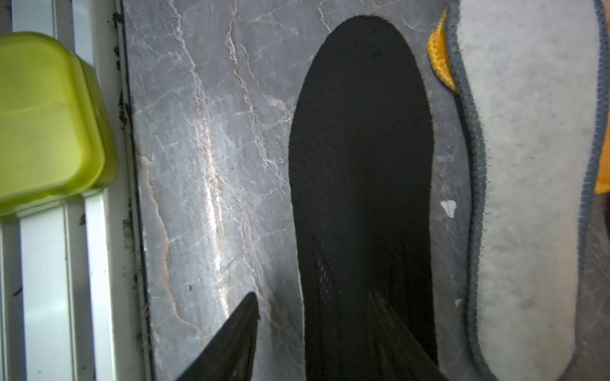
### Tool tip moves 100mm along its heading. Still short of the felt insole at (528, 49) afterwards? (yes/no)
no

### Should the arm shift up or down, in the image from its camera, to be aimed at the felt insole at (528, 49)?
up

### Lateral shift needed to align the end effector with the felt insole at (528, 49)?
right by 120mm

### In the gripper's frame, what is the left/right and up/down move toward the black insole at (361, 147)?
right by 28mm and up by 52mm

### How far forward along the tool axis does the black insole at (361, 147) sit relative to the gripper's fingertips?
54mm

